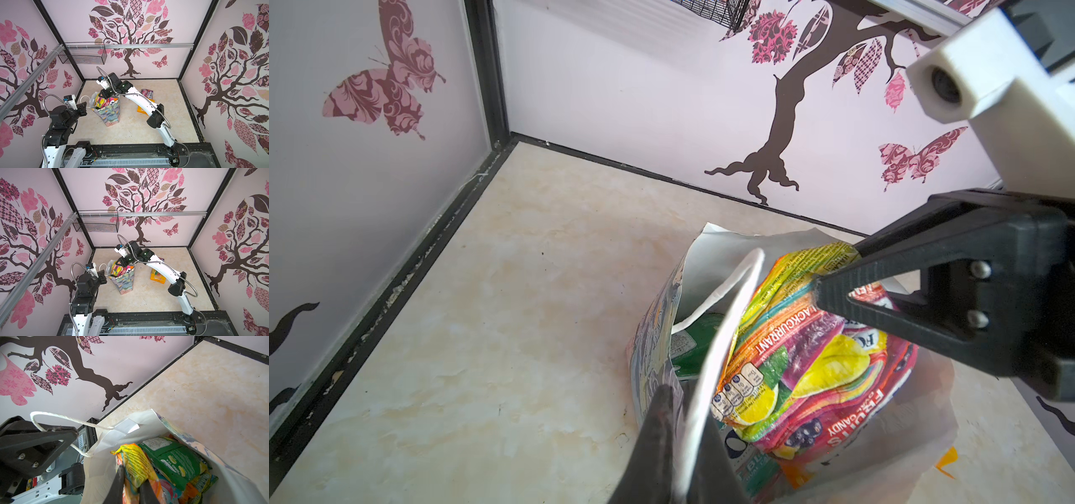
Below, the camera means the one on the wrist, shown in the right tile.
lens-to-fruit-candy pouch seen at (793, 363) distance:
156 mm
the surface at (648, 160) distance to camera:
666 mm
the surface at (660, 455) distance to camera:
64 mm
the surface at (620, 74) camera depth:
542 mm
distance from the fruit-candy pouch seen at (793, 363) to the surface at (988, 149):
136 mm
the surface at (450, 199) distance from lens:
502 mm
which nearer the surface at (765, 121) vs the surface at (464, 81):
the surface at (464, 81)
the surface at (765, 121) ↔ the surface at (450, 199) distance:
633 mm
